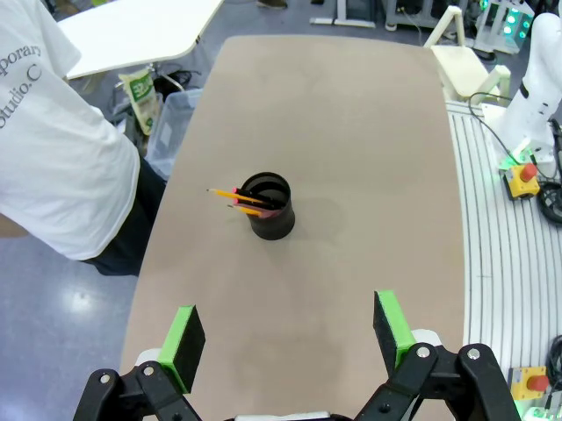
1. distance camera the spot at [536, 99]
54.9 cm
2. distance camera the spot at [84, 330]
147.4 cm
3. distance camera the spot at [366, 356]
47.3 cm
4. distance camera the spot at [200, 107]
72.8 cm
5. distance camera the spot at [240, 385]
47.3 cm
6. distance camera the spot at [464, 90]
93.2 cm
